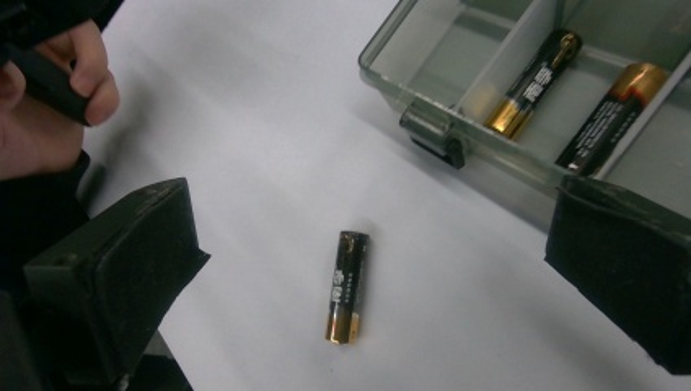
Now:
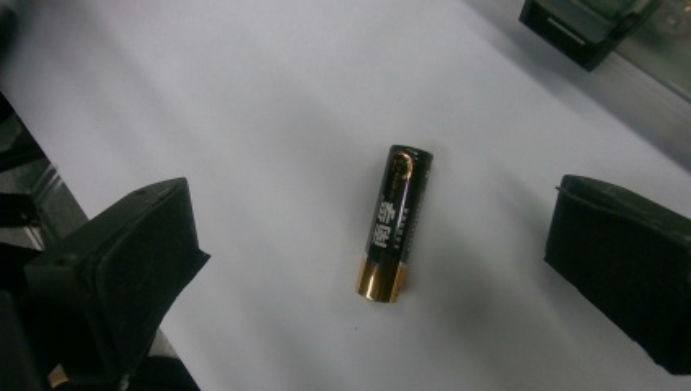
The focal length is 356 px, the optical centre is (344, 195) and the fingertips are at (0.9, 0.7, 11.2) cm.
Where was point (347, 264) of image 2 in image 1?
[317, 320]
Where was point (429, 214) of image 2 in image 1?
[372, 277]
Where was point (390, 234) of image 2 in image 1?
[341, 292]
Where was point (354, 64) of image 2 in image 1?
[317, 178]
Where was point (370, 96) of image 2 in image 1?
[328, 198]
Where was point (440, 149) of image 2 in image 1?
[377, 230]
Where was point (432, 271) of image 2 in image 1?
[378, 320]
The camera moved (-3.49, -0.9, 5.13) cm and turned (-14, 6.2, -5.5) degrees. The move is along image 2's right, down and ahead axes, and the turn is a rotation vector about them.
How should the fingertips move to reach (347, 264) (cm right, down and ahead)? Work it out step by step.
Same point in image 1: (317, 320)
Lens distortion: small
With the camera's turn undone = (317, 320) rotated by (14, -6.2, 5.5) degrees = (273, 225)
Shift in x = 273 − 347 = -74 px
Pixels from centre = 273 − 344 = -71 px
Depth = (focal length × move right − pixels from centre × move ahead) / shift = (356 × (-3.49) − (-71) × 5.13) / (-74) = (-1242.44 − (-364.23)) / (-74) = -878.21 / (-74) = 11.9 cm
Right of the camera = (x − centre x) × depth / focal length = (347 − 344) × 11.9 / 356 = 0.1 cm
Down from the camera = (y − centre y) × depth / focal length = (264 − 195) × 11.9 / 356 = 2.3 cm
From the fingertips = (right, down, depth) − fingertips = (0.1, 2.3, 11.9) − (0.9, 0.7, 11.2) = (-0.8, 1.6, 0.7) cm
Would the fingertips close on that exact spot? maybe
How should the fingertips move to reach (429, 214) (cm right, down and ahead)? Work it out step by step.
Same point in image 1: (372, 277)
Lens distortion: small
With the camera's turn undone = (372, 277) rotated by (14, -6.2, 5.5) degrees = (329, 189)
Shift in x = 329 − 429 = -100 px
Pixels from centre = 329 − 344 = -15 px
Depth = (focal length × move right − pixels from centre × move ahead) / shift = (356 × (-3.49) − (-15) × 5.13) / (-100) = (-1242.44 − (-76.95)) / (-100) = -1165.49 / (-100) = 11.7 cm
Right of the camera = (x − centre x) × depth / focal length = (429 − 344) × 11.7 / 356 = 2.8 cm
Down from the camera = (y − centre y) × depth / focal length = (214 − 195) × 11.7 / 356 = 0.6 cm
From the fingertips = (right, down, depth) − fingertips = (2.8, 0.6, 11.7) − (0.9, 0.7, 11.2) = (1.9, -0.1, 0.5) cm
Would the fingertips close on that exact spot? yes
